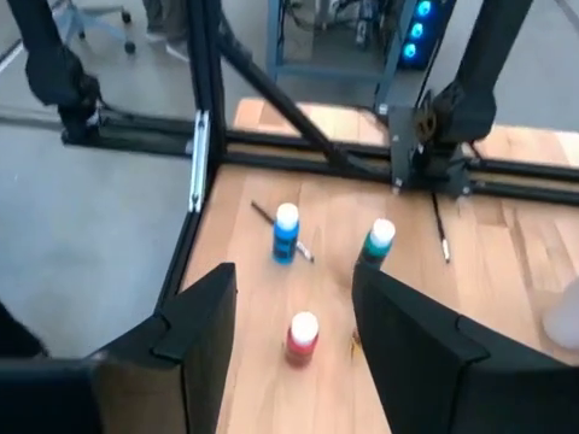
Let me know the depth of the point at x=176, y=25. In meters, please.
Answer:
2.413
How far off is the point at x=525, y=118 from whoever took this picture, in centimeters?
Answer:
217.3
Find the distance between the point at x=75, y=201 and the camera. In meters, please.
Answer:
1.627
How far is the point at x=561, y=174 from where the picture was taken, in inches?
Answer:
27.1
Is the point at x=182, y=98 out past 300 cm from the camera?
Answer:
nope
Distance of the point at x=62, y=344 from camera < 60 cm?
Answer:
nope
